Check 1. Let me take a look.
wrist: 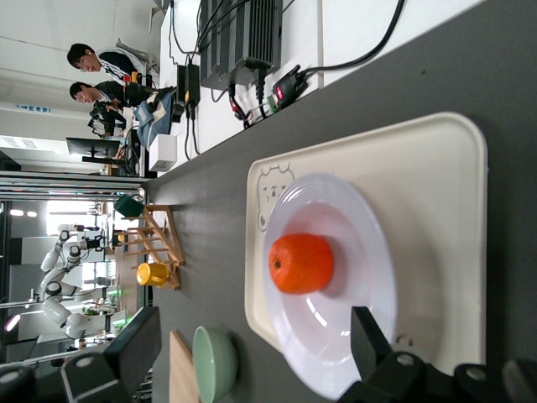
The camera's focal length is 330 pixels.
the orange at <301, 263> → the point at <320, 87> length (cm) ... 22
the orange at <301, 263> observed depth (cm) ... 33
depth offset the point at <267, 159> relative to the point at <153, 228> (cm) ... -57
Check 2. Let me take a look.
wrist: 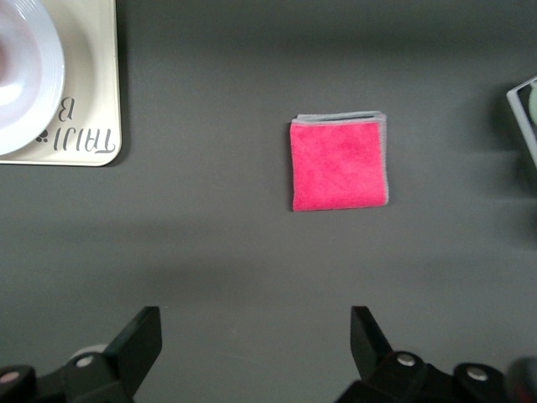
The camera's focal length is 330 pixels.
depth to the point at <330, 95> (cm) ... 41
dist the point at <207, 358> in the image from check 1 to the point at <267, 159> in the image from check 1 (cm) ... 40
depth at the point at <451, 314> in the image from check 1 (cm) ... 24
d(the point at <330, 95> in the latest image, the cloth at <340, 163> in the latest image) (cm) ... 9
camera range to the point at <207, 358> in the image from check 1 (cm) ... 61
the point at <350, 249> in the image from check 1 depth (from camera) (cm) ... 34
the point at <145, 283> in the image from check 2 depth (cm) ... 45
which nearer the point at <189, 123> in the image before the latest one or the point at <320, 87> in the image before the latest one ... point at <320, 87> in the image before the latest one
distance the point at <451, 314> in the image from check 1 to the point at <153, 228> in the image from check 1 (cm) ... 96
